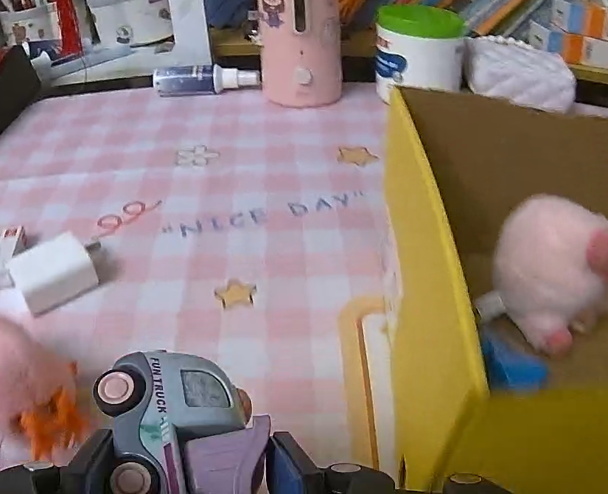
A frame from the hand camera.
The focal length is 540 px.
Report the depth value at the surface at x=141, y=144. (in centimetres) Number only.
49.8
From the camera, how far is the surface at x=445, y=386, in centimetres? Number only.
16.9
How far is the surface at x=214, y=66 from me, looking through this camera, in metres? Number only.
0.578
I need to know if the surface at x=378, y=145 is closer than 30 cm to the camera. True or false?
False.
